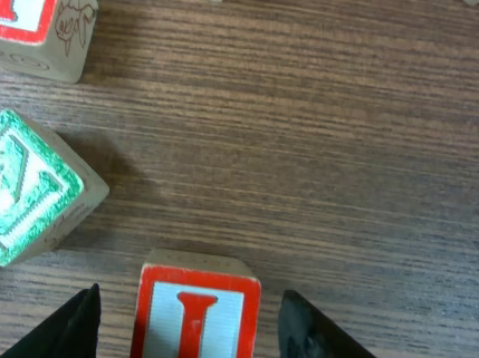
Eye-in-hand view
Q: Dragging the red-lettered cube at [22, 16] to the left in the image: toward the centre or away from the centre?
A: Away from the centre.
Q: Suppose the picture is drawn on a screen starting at its top row. Which shows up first, the red-drawing cube at [199, 288] or the red-lettered cube at [22, 16]?
A: The red-lettered cube.
Q: Panning a tight window horizontally from the red-drawing cube at [199, 288] toward the red-lettered cube at [22, 16]: is that a pan to the left or right?
A: Left.
